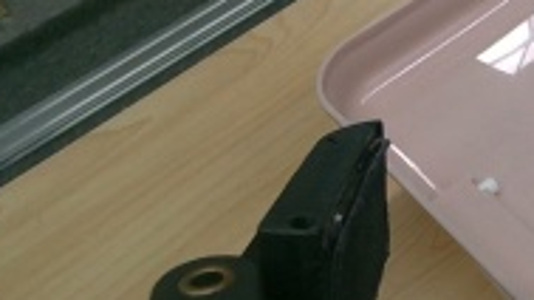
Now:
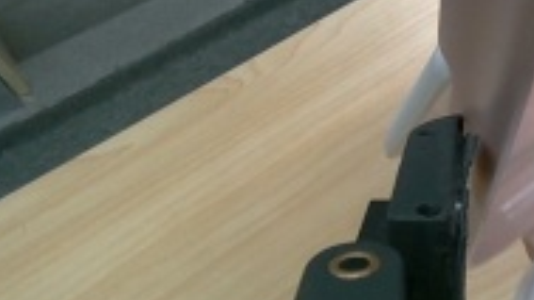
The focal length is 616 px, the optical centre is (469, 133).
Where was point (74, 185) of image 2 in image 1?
[91, 166]
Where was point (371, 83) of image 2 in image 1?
hidden
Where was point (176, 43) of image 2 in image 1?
out of view
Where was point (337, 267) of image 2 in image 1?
on the gripper
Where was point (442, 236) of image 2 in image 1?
on the gripper
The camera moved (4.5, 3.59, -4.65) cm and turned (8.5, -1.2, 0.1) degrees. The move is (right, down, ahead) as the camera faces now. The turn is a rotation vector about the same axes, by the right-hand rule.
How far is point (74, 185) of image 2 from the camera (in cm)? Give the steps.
Match in image 1: (91, 166)
Lens distortion: small
With the camera's turn undone = (91, 166) rotated by (-8.5, 1.2, -0.1) degrees = (102, 259)
Disparity in y = 259 - 185 = 74 px
Pixels from centre = 259 - 133 = 126 px
Depth = (focal length * move down - pixels from centre * move ahead) / disparity = (616 * 3.59 - 126 * (-4.65)) / 74 = (2211.44 - (-585.9)) / 74 = 2797.34 / 74 = 37.8 cm
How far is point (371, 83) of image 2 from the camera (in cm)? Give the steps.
Match in image 1: hidden, so can't triangulate
Depth: about 41.4 cm
